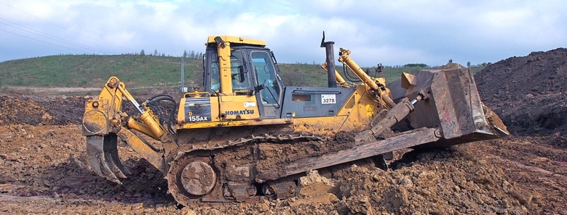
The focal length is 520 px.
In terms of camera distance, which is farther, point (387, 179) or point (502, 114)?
point (502, 114)

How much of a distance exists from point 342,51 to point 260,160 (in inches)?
117

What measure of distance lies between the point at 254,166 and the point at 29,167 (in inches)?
249

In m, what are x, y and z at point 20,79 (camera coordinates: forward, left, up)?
(50.22, 25.16, 2.70)

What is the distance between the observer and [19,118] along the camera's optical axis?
1917 cm

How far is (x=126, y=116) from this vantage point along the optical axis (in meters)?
8.78

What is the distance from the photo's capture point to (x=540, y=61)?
2706cm

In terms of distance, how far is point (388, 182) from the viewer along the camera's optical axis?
7.26 meters

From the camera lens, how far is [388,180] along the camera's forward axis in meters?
7.30

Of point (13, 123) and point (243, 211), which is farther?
point (13, 123)

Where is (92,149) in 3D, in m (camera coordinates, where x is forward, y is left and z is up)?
(8.44, 3.07, -0.68)

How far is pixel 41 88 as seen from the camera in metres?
44.6

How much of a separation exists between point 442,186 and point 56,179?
7.69 meters

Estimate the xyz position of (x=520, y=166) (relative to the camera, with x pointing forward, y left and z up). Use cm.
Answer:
(1174, -530, -132)

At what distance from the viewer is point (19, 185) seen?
34.1ft

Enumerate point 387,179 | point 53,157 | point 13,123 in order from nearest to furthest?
point 387,179 < point 53,157 < point 13,123

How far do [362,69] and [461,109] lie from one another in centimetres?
220

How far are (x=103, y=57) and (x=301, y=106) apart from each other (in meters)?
62.2

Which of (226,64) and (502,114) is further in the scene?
(502,114)

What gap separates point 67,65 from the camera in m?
60.8

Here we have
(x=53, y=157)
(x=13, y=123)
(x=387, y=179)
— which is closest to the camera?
(x=387, y=179)

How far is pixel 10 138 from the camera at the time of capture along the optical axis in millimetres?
14805

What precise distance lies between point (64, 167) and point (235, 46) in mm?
5317
